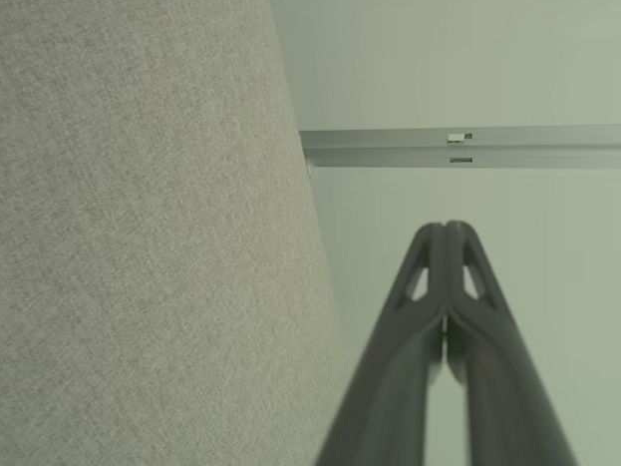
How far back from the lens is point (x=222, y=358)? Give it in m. I'd say 0.303 m.
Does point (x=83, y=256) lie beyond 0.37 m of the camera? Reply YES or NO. NO.
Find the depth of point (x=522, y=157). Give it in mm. Approximately 623 mm.
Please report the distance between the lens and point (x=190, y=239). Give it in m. Roughly 0.273 m from the viewpoint.
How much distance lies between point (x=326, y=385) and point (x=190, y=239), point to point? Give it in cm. About 25.8 cm, straight-line.
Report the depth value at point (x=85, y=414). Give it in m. It's about 0.213 m away.
